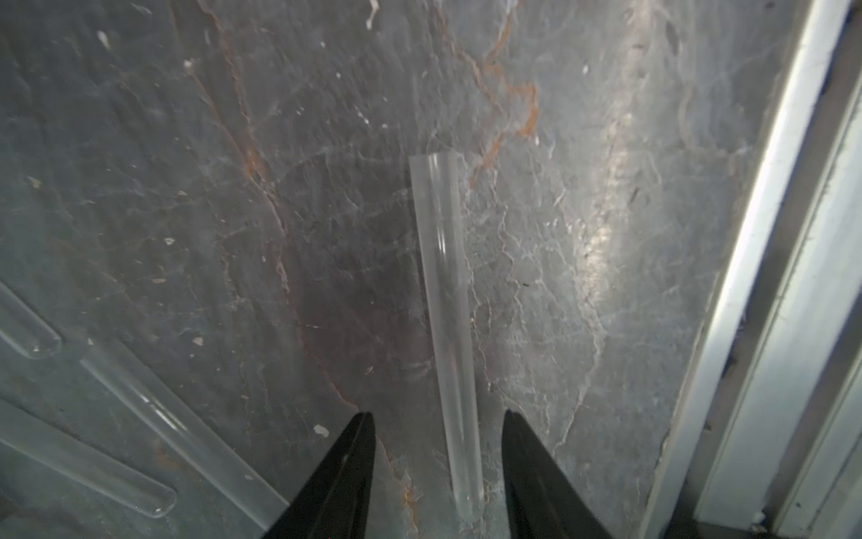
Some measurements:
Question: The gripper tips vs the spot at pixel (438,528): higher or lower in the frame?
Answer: Higher.

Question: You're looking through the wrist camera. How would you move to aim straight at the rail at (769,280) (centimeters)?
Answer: Right by 10.8 cm, up by 3.9 cm.

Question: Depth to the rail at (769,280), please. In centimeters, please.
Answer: 9.7 cm.

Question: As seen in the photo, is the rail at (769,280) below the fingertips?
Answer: No.

